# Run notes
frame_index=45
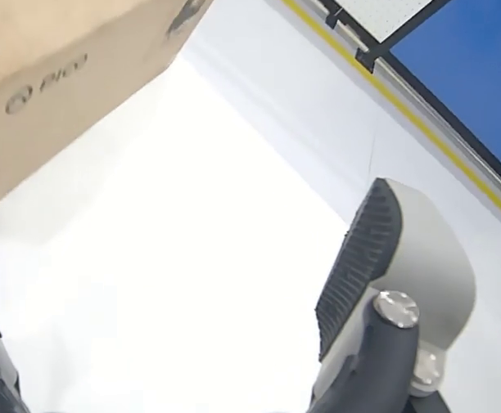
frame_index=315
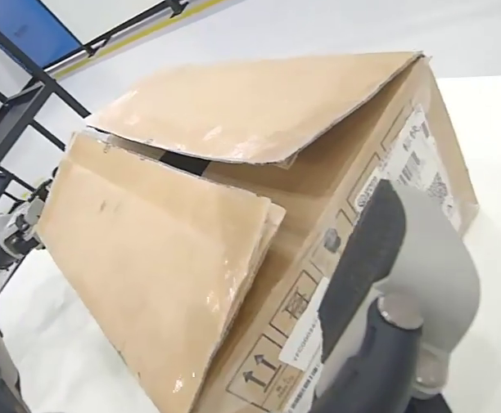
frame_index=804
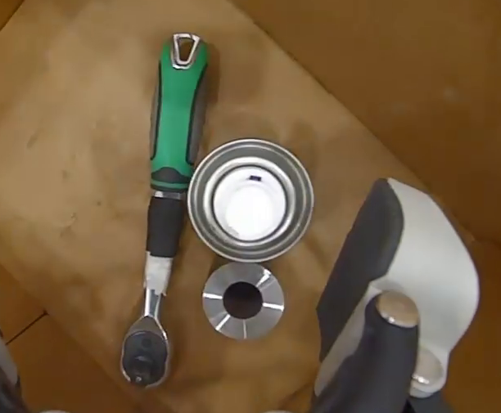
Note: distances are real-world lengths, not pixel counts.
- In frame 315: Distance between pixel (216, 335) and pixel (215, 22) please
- ~2.55 meters
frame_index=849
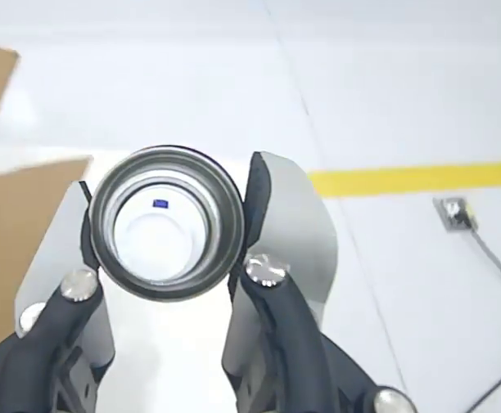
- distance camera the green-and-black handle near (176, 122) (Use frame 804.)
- ~0.21 meters
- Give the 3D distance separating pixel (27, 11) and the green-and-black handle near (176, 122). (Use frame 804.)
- ~0.13 meters
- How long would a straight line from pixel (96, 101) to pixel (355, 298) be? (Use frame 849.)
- ~0.98 meters
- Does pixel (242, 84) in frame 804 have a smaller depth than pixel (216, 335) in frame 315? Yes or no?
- no
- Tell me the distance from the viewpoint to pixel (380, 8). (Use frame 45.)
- ~2.15 meters
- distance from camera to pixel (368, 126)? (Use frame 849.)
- ~1.45 meters
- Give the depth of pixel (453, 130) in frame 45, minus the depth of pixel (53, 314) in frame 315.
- 2.01 meters
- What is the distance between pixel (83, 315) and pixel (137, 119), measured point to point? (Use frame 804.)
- ~0.13 meters
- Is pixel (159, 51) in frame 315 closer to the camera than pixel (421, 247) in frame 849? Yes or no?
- no
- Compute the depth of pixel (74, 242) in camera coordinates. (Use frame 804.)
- ~0.24 meters
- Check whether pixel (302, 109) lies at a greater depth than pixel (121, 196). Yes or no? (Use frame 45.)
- yes
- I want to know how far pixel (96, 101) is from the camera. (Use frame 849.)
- ~1.24 meters
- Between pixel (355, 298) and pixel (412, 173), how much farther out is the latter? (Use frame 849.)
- ~0.26 meters
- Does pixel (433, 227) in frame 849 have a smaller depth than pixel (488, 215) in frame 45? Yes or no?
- yes
